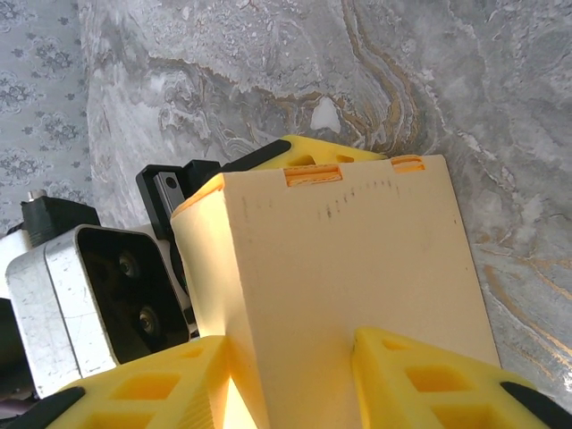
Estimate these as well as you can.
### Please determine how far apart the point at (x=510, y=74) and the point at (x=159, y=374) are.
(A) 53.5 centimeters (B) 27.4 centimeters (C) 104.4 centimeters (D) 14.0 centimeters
D

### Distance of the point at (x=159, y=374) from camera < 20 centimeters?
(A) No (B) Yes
B

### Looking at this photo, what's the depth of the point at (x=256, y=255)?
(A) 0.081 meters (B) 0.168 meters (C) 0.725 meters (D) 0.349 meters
A

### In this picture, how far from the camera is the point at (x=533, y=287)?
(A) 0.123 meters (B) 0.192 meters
A

